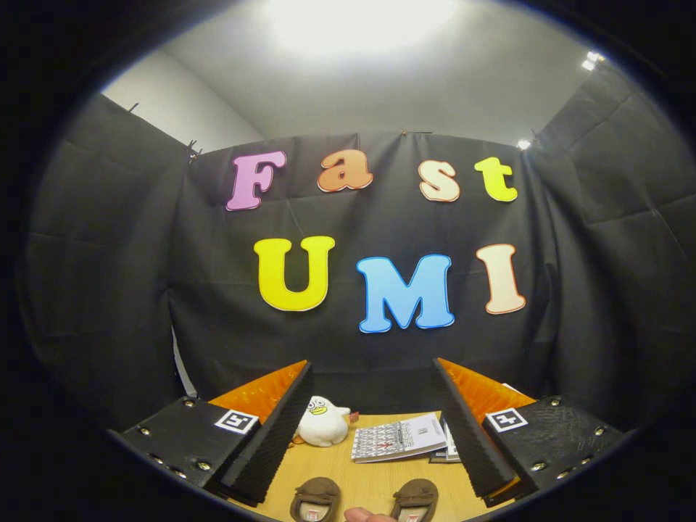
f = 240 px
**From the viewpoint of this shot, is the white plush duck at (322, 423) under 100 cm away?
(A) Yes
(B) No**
A

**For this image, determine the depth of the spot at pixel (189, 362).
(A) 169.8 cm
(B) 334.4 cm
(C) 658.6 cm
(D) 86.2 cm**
D

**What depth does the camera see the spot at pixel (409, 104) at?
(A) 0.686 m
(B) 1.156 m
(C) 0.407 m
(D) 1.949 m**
D

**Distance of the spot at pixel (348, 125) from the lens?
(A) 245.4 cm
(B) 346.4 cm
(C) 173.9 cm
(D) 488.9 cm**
A

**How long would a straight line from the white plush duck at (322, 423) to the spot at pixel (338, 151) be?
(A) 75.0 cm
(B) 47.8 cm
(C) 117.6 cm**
C

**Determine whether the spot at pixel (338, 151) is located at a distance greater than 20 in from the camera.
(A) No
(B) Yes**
B

